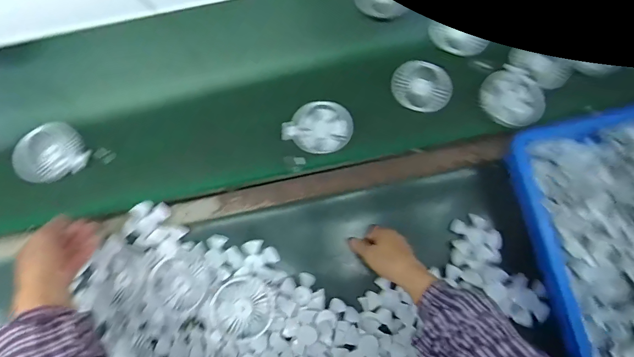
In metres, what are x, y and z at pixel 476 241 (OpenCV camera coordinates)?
(0.263, 0.104, 0.624)

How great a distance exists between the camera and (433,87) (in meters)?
0.700

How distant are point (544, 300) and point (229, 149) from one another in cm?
63.2

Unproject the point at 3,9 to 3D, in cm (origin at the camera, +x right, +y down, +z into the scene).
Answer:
(-13.8, -7.4, 16.4)

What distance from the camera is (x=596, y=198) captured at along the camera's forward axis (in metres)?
0.636

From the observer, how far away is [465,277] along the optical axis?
67.5 centimetres

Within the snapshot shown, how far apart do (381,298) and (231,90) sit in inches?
18.50

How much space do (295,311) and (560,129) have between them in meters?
0.502

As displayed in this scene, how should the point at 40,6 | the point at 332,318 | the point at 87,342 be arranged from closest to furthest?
the point at 40,6 < the point at 87,342 < the point at 332,318

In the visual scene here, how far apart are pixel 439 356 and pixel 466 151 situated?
1.144 feet

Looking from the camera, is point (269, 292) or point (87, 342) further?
point (269, 292)

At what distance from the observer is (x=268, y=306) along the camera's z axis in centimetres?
59.6

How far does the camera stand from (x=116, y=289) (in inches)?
24.19

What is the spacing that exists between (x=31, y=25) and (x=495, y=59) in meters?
0.722

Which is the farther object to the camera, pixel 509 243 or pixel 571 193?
pixel 509 243

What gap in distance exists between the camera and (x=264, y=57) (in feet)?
2.256

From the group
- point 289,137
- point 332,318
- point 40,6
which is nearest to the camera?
point 40,6

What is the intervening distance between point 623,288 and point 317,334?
1.592ft

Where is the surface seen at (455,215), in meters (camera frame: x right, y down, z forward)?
(0.238, 0.063, 0.652)

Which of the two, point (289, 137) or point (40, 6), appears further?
point (289, 137)

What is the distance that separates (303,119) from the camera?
0.671 metres

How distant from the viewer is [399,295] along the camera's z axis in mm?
613

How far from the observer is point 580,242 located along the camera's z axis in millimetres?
617
